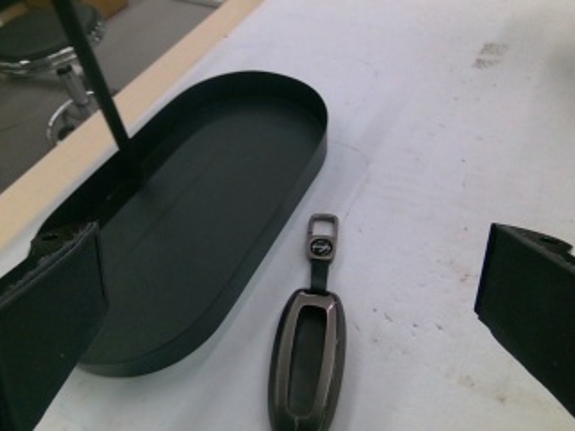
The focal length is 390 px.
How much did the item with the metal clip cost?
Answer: The photo can't show that.
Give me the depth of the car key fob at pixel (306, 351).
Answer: 22.7 cm
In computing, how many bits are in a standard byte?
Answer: A standard byte has eight bits.
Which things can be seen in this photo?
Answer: There is a dark oval tray with an upright post, a key fob with a metal clip, a white tabletop, a stool in the background and two dark gripper fingers.
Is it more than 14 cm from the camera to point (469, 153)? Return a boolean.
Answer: true
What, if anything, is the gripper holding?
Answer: The gripper isn't holding anything.
